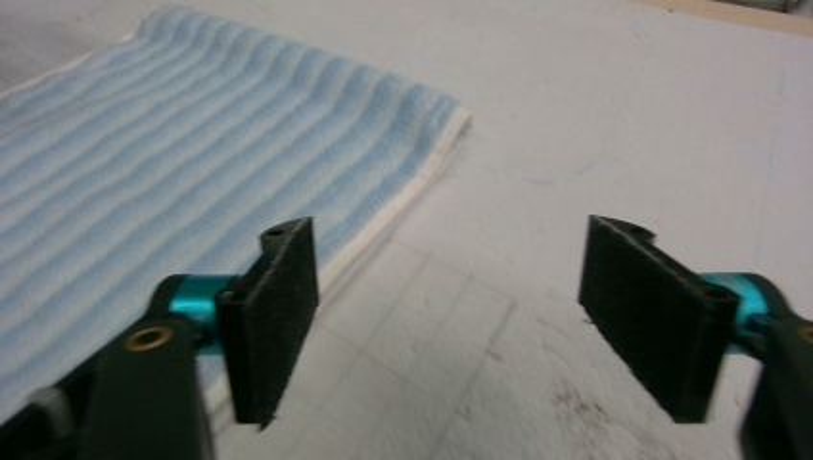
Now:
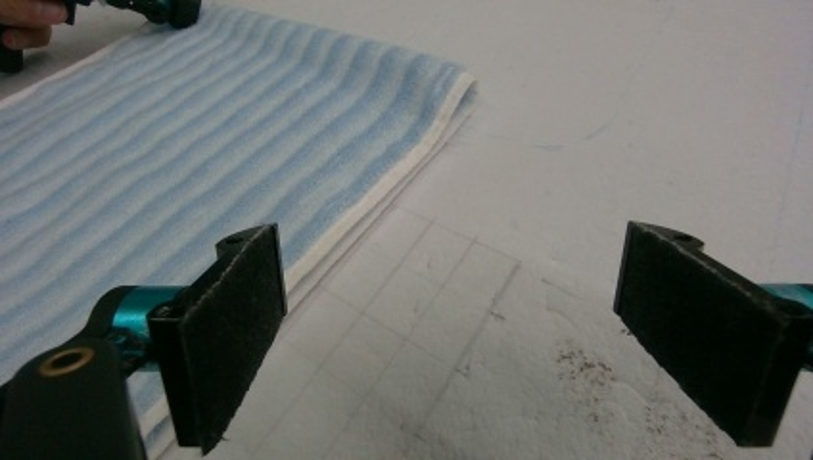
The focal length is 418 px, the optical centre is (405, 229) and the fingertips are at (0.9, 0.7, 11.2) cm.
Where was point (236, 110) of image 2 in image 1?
[225, 132]
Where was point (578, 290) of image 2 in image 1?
[572, 329]
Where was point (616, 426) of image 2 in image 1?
out of view
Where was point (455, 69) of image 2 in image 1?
[451, 103]
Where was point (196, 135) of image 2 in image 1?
[183, 157]
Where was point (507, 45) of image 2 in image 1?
[497, 76]
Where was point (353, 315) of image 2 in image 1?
[352, 354]
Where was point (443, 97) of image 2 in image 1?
[439, 130]
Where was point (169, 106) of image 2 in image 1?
[152, 124]
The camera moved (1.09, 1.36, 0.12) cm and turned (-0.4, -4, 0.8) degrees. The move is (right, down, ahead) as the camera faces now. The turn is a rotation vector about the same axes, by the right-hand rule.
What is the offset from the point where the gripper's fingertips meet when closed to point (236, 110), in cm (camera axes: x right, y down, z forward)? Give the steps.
Match in image 1: (225, 132)
Lens distortion: small
Without the rotation = (225, 132) rotated by (0.4, 4, -0.8) degrees = (257, 134)
Disparity in y = 134 - 110 = 24 px
Pixels from centre = 134 - 229 = -95 px
Depth = (focal length * move down - pixels from centre * move ahead) / disparity = (418 * 1.36 - (-95) * 0.12) / 24 = (568.48 - (-11.4)) / 24 = 579.88 / 24 = 24.2 cm
Right of the camera = (x - centre x) * depth / focal length = (236 - 405) * 24.2 / 418 = -9.8 cm
Down from the camera = (y - centre y) * depth / focal length = (110 - 229) * 24.2 / 418 = -6.9 cm
From the fingertips = (right, down, depth) - fingertips = (-9.8, -6.9, 24.2) - (0.9, 0.7, 11.2) = (-10.7, -7.6, 13.0) cm
Would closing now pinch that exact spot? no
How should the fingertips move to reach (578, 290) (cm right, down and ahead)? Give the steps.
Match in image 1: (572, 329)
Lens distortion: small
Without the rotation = (572, 329) rotated by (0.4, 4, -0.8) degrees = (608, 326)
Disparity in y = 326 - 290 = 36 px
Pixels from centre = 326 - 229 = 97 px
Depth = (focal length * move down - pixels from centre * move ahead) / disparity = (418 * 1.36 - 97 * 0.12) / 36 = (568.48 - 11.64) / 36 = 556.84 / 36 = 15.5 cm
Right of the camera = (x - centre x) * depth / focal length = (578 - 405) * 15.5 / 418 = 6.4 cm
Down from the camera = (y - centre y) * depth / focal length = (290 - 229) * 15.5 / 418 = 2.3 cm
From the fingertips = (right, down, depth) - fingertips = (6.4, 2.3, 15.5) - (0.9, 0.7, 11.2) = (5.5, 1.6, 4.3) cm
Would closing now pinch that exact spot? no
